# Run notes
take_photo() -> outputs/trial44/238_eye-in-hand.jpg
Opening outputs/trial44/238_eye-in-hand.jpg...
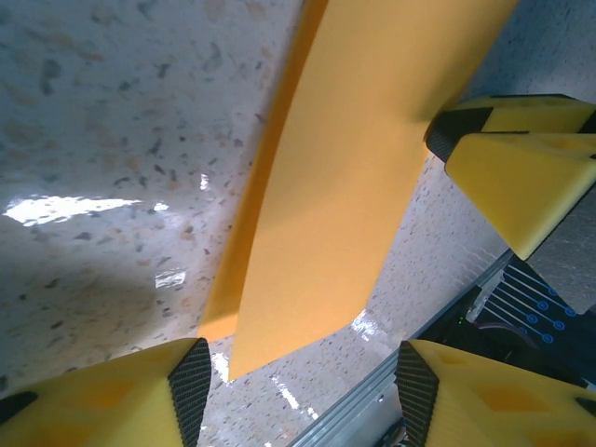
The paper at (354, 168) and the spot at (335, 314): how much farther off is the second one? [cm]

5.9 cm.

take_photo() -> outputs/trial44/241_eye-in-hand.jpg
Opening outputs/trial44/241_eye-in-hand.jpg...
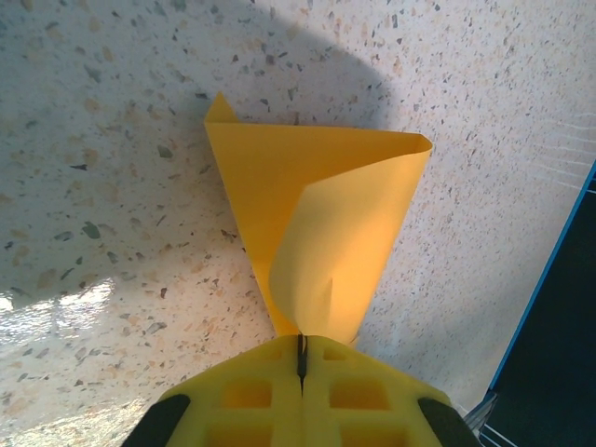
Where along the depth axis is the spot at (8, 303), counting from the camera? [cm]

8.3 cm.

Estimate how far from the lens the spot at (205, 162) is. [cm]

10.3 cm.

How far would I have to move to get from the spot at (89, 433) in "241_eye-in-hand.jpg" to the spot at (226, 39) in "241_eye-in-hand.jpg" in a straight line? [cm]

12.2 cm.

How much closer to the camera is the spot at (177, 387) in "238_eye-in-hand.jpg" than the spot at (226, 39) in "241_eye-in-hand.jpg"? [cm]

2.3 cm.

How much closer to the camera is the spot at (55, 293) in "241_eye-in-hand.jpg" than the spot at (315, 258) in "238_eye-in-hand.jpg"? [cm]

4.9 cm.

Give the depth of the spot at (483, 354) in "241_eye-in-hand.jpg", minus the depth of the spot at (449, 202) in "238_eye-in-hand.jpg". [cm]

21.9 cm.

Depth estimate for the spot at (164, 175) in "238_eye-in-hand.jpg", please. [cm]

7.4 cm.

